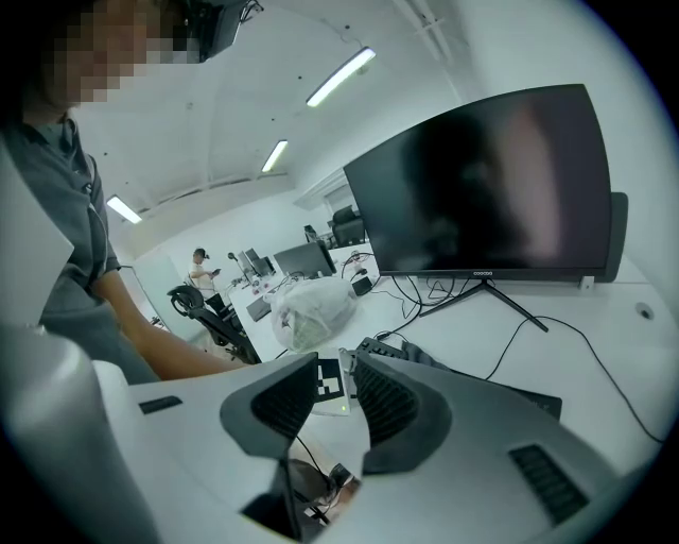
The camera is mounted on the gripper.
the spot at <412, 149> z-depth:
28.4 cm.
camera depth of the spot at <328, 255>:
95.5 cm.
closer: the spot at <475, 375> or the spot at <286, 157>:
The spot at <475, 375>.
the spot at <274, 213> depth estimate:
448.6 cm.
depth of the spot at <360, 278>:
74.8 cm.
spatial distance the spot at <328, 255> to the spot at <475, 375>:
86.0 cm.
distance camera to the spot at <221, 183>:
355.1 cm.
